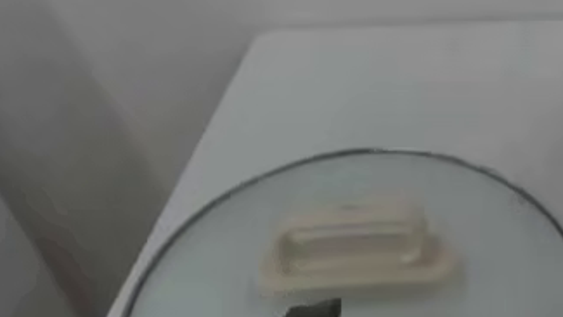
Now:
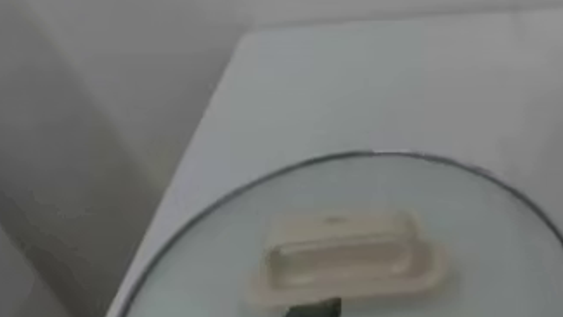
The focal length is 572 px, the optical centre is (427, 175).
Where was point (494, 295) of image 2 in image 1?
[500, 290]
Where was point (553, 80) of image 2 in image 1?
[561, 87]
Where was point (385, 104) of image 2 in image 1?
[395, 105]
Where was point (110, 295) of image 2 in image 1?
[112, 289]
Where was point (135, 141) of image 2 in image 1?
[146, 136]
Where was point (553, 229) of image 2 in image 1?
[559, 229]
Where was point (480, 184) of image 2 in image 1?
[488, 184]
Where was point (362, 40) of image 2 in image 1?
[374, 43]
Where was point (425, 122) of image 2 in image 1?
[434, 123]
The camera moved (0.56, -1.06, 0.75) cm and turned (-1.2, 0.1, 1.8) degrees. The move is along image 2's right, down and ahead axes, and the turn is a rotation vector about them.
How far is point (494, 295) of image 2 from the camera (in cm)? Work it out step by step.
In image 1: (500, 290)
Lens distortion: small
Without the rotation = (500, 290) rotated by (1.2, -0.1, -1.8) degrees = (502, 275)
Parallax in y = 275 - 295 = -20 px
Pixels from centre = 275 - 175 = 100 px
Depth = (focal length * move down - pixels from centre * move ahead) / parallax = (572 * (-1.06) - 100 * 0.75) / (-20) = (-606.32 - 75) / (-20) = -681.32 / (-20) = 34.1 cm
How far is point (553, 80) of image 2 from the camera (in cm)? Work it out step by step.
In image 1: (561, 87)
Lens distortion: small
Without the rotation = (561, 87) rotated by (1.2, -0.1, -1.8) degrees = (557, 71)
Parallax in y = 71 - 80 = -9 px, too small to triangulate
Depth: about 53.5 cm
